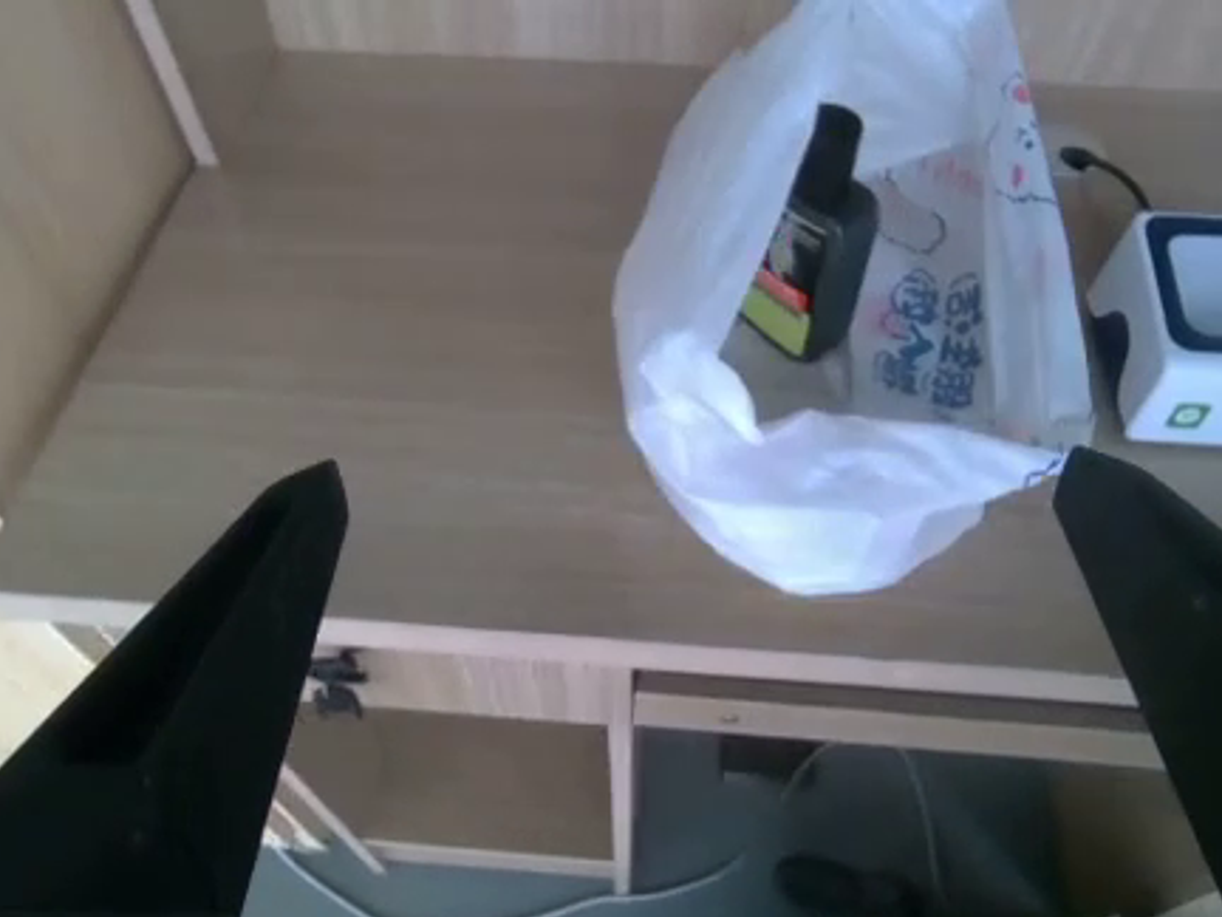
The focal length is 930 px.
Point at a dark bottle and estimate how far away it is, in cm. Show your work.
Location: (810, 278)
Endpoints: (782, 350), (856, 160)
Span in the image = sqrt((856 - 782)**2 + (350 - 160)**2) = 204 px
Actual span ~ 10.9 cm
Distance from the camera = focal length * actual span / span in the image = 930 * 10.9 / 204 = 49.7 cm
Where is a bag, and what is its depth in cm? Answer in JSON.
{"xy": [833, 491], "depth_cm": 38.9}
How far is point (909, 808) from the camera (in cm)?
109.9
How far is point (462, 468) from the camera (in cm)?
48.4
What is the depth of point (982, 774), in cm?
112.1
